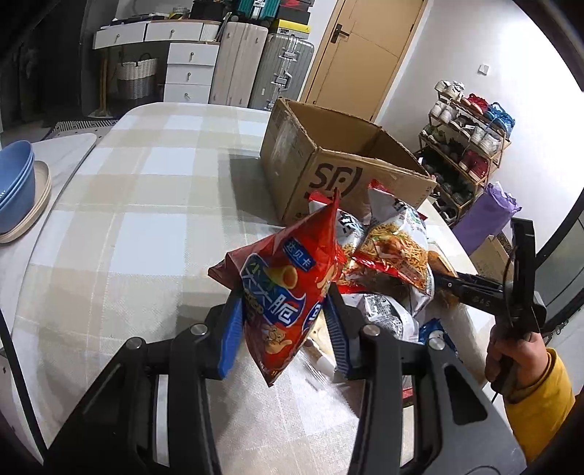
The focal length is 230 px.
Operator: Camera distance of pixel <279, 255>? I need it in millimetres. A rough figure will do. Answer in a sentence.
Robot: I'd estimate 102 millimeters.
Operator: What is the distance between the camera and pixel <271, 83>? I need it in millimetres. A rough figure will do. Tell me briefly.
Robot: 1561 millimeters or so.
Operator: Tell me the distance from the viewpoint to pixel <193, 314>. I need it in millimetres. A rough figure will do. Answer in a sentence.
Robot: I'd estimate 193 millimeters.
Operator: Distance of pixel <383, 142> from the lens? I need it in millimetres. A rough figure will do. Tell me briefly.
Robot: 410 millimeters or so.
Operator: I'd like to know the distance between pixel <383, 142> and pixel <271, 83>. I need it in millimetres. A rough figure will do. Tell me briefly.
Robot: roughly 1581 millimeters
